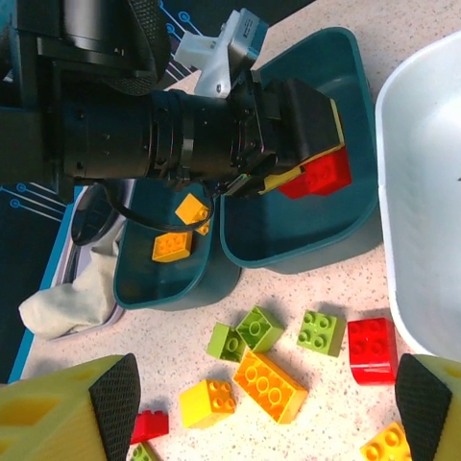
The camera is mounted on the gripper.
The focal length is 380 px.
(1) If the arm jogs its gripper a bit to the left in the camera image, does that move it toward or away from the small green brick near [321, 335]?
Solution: Away from
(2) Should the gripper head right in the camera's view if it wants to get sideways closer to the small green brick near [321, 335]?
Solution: Yes
